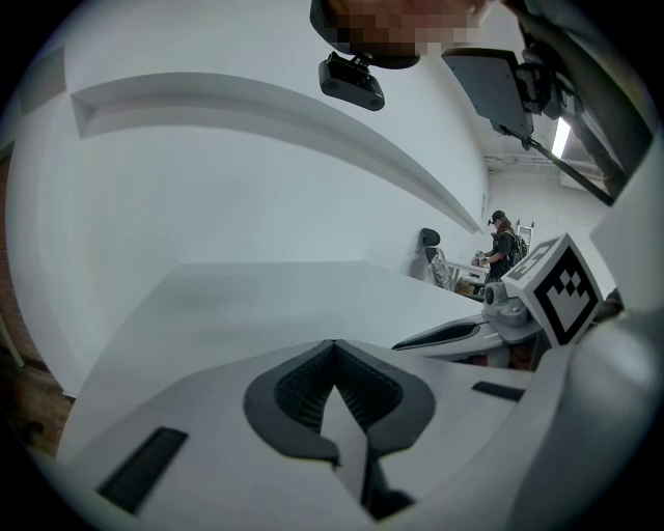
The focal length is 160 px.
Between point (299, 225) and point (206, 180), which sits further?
point (299, 225)

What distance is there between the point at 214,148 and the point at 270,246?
469 mm

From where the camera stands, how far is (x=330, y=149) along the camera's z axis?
689 millimetres

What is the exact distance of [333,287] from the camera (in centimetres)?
47.3

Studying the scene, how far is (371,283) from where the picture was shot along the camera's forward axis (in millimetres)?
548

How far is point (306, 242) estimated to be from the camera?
0.744 meters

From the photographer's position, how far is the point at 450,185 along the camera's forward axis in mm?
1171

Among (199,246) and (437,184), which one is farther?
(437,184)

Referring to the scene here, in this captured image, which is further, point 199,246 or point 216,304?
point 199,246

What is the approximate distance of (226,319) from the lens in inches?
9.97

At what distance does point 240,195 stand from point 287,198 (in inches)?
7.94

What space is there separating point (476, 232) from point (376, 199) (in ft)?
9.841

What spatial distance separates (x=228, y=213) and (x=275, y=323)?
1.671 ft

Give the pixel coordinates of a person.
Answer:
(502, 244)

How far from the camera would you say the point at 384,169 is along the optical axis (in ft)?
2.929

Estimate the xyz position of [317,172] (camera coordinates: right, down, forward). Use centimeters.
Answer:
(-7.0, -44.4, 68.7)

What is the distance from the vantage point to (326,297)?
1.335 feet

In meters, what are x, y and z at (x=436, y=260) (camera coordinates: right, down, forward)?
(0.831, -0.031, 1.123)
